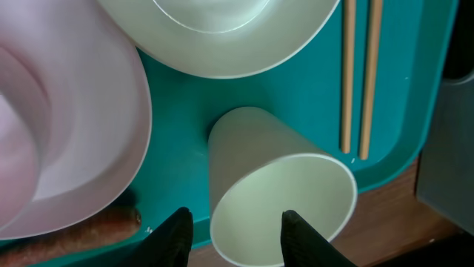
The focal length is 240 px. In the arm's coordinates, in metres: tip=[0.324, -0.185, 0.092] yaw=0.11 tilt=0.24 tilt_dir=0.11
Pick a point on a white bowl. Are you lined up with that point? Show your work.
White bowl: at (234, 54)
Spot straight below the gripper: (224, 182)
Error right in the picture: about 0.016 m
Error up in the picture: about 0.053 m
Picture right, in the arm's axes = (cos(yaw), sin(yaw)) = (cos(0.11), sin(0.11)) = (0.994, 0.110)
Picture up, in the arm's axes = (-sin(yaw), cos(yaw)) = (-0.110, 0.994)
Move = error right * picture right + error up * picture up = 0.016 * (0.994, 0.110) + 0.053 * (-0.110, 0.994) = (0.010, 0.054) m
Goal = tip + move = (0.324, -0.185) + (0.010, 0.054) = (0.334, -0.131) m
Distance to move = sqrt(0.010^2 + 0.054^2) = 0.055 m
Lined up (within 0.02 m)? 0.055 >= 0.02, so no
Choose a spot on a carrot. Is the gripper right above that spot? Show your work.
Carrot: at (112, 225)
Spot straight below the gripper: (224, 182)
Error right in the picture: about -0.073 m
Error up in the picture: about -0.063 m
Picture right, in the arm's axes = (cos(yaw), sin(yaw)) = (cos(0.11), sin(0.11)) = (0.994, 0.110)
Picture up, in the arm's axes = (-sin(yaw), cos(yaw)) = (-0.110, 0.994)
Move = error right * picture right + error up * picture up = -0.073 * (0.994, 0.110) + (-0.063) * (-0.110, 0.994) = (-0.066, -0.071) m
Goal = tip + move = (0.324, -0.185) + (-0.066, -0.071) = (0.258, -0.256) m
Distance to move = sqrt((-0.066)^2 + (-0.071)^2) = 0.097 m
Lined up (within 0.02 m)? 0.097 >= 0.02, so no
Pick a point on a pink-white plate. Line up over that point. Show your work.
Pink-white plate: at (60, 34)
Spot straight below the gripper: (224, 182)
Error right in the picture: about -0.079 m
Error up in the picture: about 0.063 m
Picture right, in the arm's axes = (cos(yaw), sin(yaw)) = (cos(0.11), sin(0.11)) = (0.994, 0.110)
Picture up, in the arm's axes = (-sin(yaw), cos(yaw)) = (-0.110, 0.994)
Move = error right * picture right + error up * picture up = -0.079 * (0.994, 0.110) + 0.063 * (-0.110, 0.994) = (-0.085, 0.054) m
Goal = tip + move = (0.324, -0.185) + (-0.085, 0.054) = (0.239, -0.131) m
Distance to move = sqrt((-0.085)^2 + 0.054^2) = 0.101 m
Lined up before the move (within 0.02 m)? 0.101 >= 0.02, so no
